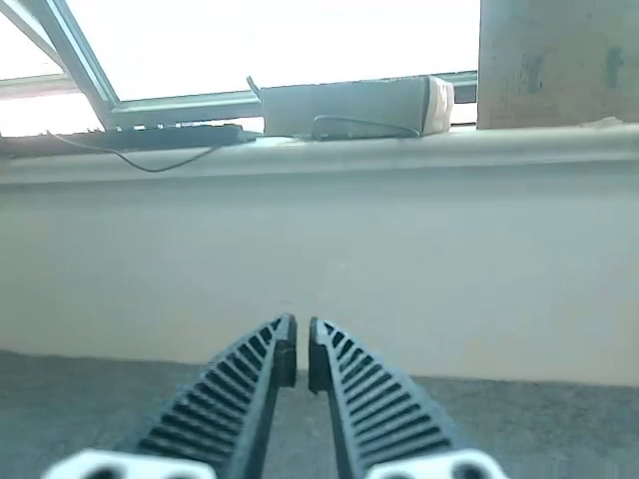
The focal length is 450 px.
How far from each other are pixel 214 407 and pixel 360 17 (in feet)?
2.42

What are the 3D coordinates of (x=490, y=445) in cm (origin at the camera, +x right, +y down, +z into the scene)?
(14.4, 18.7, 41.0)

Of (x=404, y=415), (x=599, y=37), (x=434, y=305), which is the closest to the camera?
(x=404, y=415)

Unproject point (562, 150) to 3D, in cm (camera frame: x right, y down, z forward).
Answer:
(19.9, -7.7, 39.0)

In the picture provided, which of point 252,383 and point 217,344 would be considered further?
point 217,344

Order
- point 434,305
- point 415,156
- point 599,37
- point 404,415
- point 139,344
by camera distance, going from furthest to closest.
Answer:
point 139,344 → point 434,305 → point 415,156 → point 599,37 → point 404,415

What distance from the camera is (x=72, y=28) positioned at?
30.85 inches

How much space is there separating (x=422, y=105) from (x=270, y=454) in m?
0.35

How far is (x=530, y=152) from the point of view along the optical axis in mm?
402

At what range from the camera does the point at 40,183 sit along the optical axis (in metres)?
0.51

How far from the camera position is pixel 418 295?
507mm

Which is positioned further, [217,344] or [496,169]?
[217,344]

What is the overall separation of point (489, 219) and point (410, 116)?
0.14 metres

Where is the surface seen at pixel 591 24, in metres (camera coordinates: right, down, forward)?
(0.204, -0.169, 0.353)

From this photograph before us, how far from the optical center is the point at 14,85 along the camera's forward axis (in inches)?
38.48

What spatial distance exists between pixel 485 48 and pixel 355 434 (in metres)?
0.38

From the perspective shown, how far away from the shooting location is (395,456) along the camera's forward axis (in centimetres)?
8.2

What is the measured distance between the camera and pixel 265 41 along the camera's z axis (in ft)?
2.52

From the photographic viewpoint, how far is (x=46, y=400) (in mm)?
528

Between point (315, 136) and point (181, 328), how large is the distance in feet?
0.98

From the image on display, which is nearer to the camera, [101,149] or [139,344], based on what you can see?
[101,149]

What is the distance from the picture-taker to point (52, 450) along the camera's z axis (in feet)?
1.44

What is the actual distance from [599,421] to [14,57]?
3.946ft
